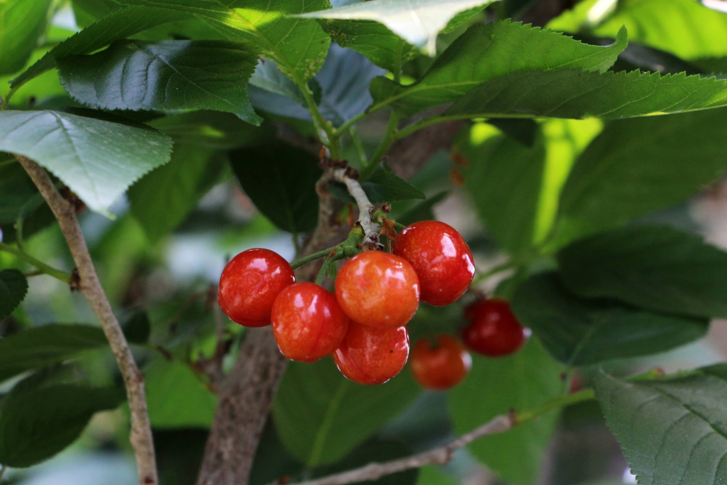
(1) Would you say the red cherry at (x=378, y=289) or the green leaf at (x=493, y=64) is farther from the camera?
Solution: The green leaf
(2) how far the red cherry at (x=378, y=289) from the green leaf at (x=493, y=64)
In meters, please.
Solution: 0.068 meters
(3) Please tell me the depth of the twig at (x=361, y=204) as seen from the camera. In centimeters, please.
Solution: 19.9 centimeters
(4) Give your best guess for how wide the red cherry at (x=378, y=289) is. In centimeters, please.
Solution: 1.7 centimeters
